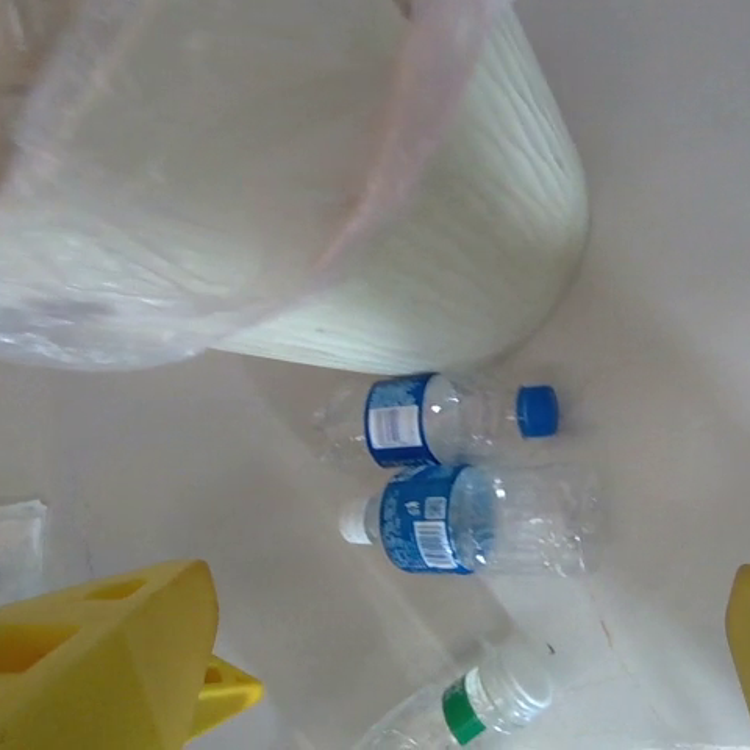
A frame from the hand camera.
Would the fingers be to the left of the blue-cap bottle @ (436,419) in this picture? No
so is the white-cap bottle @ (467,524) within 12 cm of the fingertips in a straight line or what? No
